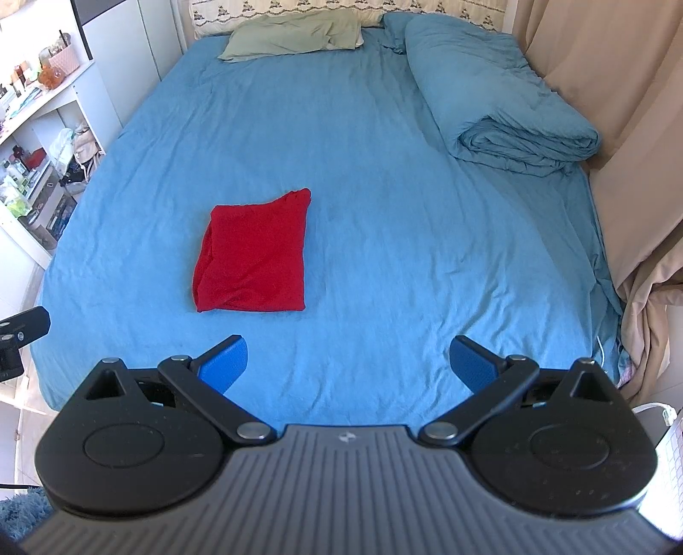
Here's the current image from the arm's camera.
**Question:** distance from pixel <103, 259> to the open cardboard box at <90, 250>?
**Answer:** I don't see the open cardboard box anywhere in the frame.

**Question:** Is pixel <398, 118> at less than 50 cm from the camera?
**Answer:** no

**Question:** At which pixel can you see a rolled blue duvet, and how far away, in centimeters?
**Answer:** <508, 115>, 71.8 cm

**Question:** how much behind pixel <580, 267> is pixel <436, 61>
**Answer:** Pixel <436, 61> is farther by 26.3 cm.

